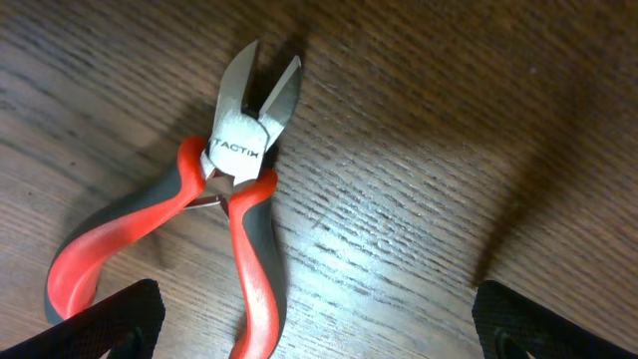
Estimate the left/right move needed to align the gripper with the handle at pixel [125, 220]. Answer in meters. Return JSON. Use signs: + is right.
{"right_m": -0.049}

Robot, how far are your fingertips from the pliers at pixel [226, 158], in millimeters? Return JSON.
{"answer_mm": 49}

